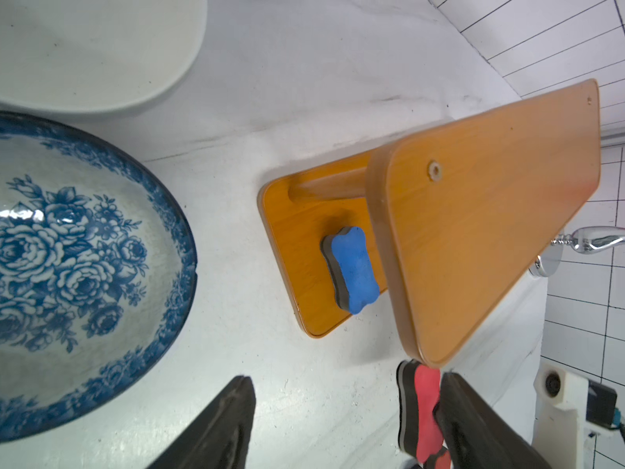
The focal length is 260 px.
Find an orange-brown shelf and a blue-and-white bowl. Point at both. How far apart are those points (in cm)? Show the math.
Orange-brown shelf: at (479, 222), depth ≈ 13.2 cm
Blue-and-white bowl: at (53, 264), depth ≈ 13.9 cm
Difference in the image plane ≈ 22.3 cm
Depth difference = 13.9 − 13.2 = 0.7 cm
Total distance = √(difference in the image plane² + depth difference²) = √(22.3² + 0.7²) = 22.3 cm
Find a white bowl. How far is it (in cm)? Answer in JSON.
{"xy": [73, 53], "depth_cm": 14.6}
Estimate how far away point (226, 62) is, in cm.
19.2
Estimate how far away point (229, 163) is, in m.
0.20
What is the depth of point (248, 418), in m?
0.09
